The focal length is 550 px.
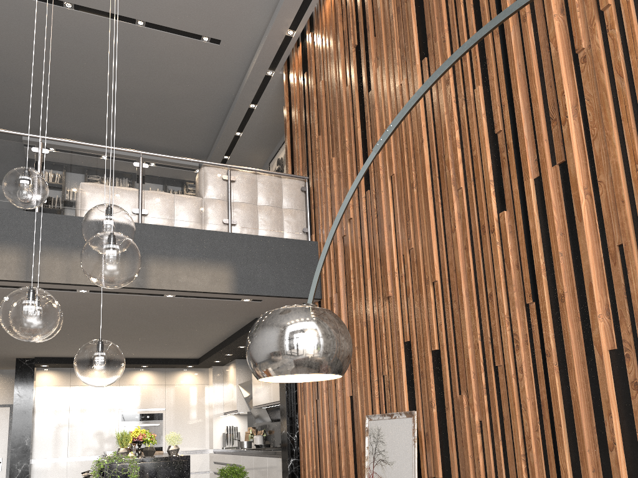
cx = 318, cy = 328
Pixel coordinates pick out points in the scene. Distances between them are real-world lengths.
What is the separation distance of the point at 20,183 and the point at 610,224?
8.25 feet

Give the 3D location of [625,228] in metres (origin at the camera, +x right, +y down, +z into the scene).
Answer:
(1.34, -0.43, 2.39)

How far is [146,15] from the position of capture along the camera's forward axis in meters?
6.02

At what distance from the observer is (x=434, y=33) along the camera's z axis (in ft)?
12.4

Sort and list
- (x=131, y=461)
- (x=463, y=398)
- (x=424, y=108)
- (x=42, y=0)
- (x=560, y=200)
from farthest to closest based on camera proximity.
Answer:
1. (x=42, y=0)
2. (x=131, y=461)
3. (x=424, y=108)
4. (x=463, y=398)
5. (x=560, y=200)

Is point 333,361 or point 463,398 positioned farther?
point 463,398

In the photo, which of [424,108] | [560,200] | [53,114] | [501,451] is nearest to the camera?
[560,200]

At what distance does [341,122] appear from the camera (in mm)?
5163

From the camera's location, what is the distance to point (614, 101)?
250 cm

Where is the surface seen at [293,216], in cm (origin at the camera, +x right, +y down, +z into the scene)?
(-26, -114, 559)

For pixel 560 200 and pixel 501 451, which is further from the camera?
pixel 501 451

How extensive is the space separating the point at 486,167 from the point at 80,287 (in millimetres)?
3390

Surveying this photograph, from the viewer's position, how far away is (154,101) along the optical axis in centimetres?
757

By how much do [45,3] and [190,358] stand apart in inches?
205

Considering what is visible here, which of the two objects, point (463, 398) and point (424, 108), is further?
point (424, 108)

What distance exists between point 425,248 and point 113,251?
2.27 meters

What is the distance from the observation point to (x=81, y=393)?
28.7ft

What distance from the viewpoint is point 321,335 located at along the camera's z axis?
4.92 ft

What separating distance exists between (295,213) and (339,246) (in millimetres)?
793

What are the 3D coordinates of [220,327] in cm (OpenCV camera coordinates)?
(-119, 0, 664)

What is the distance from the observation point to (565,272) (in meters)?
2.70

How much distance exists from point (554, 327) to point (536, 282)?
0.27 meters

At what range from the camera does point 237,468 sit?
469 cm
